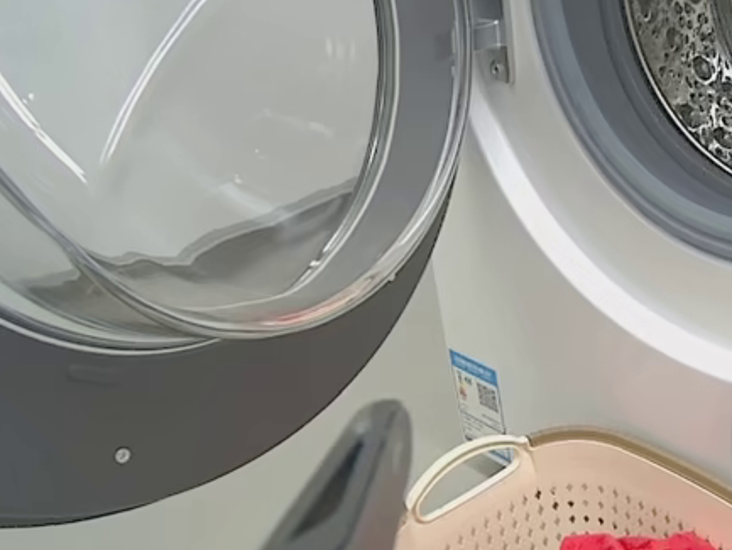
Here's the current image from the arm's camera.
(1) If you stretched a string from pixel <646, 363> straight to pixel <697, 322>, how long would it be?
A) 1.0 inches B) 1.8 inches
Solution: B)
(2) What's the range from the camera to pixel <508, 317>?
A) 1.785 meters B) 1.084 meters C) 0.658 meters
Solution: C)
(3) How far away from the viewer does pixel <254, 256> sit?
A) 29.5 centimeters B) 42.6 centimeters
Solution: B)
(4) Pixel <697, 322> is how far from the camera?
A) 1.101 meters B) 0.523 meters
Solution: B)
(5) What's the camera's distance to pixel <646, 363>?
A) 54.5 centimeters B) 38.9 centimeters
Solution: A)
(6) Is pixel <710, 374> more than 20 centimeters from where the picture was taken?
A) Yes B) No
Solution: A)
